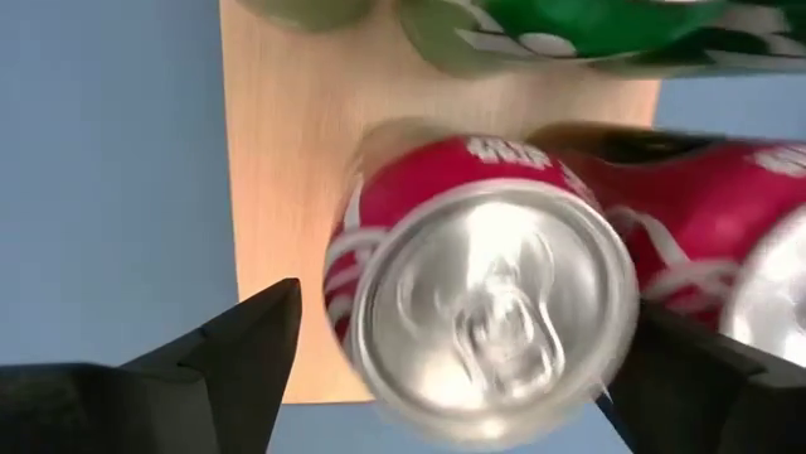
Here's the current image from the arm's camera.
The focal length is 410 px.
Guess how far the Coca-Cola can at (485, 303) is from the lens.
about 74 millimeters
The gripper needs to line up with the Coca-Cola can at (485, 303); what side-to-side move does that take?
3 millimeters to the right
